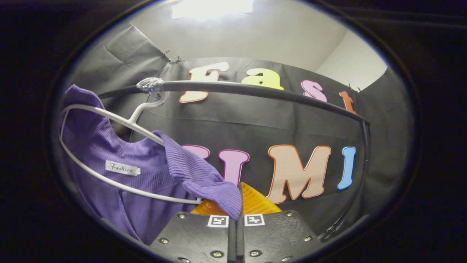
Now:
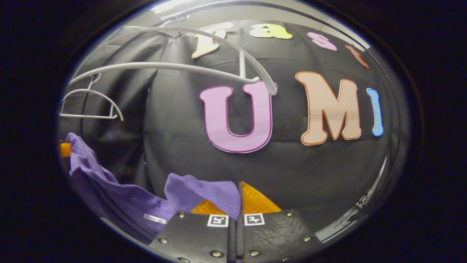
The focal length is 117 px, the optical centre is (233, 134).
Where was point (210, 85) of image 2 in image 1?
[189, 142]
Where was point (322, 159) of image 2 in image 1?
hidden
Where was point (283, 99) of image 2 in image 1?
[252, 169]
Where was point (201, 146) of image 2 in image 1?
hidden
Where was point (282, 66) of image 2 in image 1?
[259, 136]
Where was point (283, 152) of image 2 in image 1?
hidden
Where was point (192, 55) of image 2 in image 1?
[181, 99]
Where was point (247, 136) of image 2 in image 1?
hidden
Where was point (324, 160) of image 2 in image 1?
hidden
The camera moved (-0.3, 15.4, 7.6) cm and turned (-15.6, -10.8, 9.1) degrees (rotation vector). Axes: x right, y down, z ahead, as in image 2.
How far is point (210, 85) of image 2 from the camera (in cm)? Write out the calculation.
In image 1: (189, 142)
Lens distortion: too large to triangulate
Estimated depth ≈ 43.6 cm
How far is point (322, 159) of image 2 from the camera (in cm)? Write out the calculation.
In image 1: hidden, so can't triangulate
Estimated depth ≈ 34.2 cm
